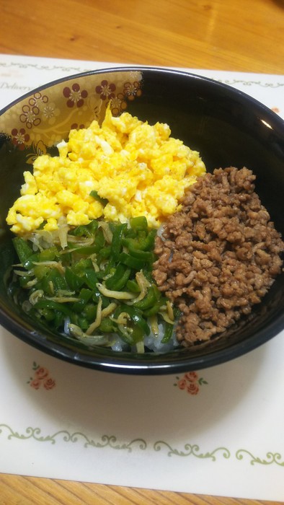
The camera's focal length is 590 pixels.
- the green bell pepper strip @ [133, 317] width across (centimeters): 0.6
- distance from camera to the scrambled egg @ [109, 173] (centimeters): 34.4
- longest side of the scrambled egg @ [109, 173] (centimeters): 11.4
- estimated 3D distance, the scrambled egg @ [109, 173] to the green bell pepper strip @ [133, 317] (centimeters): 8.9
